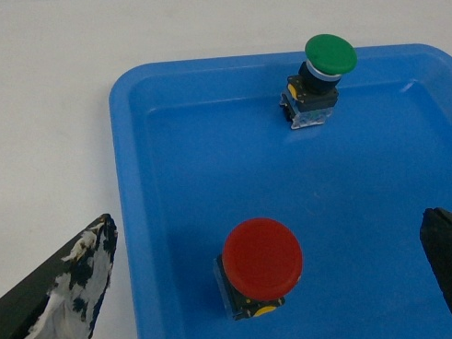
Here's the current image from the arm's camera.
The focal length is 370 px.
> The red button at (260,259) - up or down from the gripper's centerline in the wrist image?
Down.
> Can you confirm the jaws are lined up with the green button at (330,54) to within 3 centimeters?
no
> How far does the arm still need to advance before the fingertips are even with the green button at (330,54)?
Around 18.9 centimeters forward.
